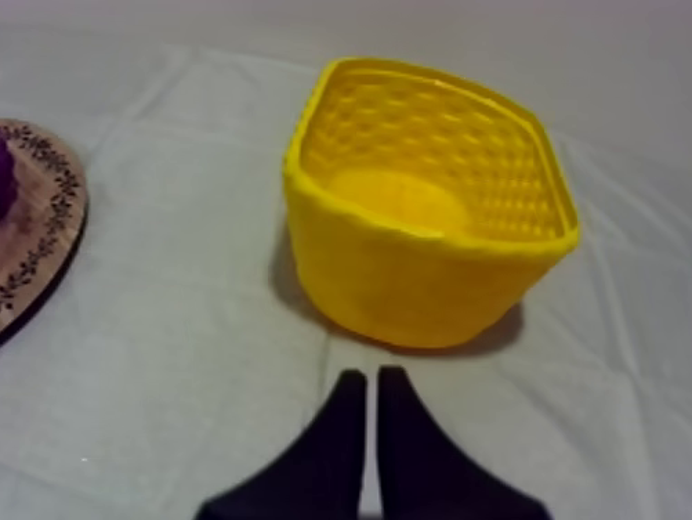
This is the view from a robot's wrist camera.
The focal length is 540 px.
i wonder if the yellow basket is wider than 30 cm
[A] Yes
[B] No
B
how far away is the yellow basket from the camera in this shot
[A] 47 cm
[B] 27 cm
B
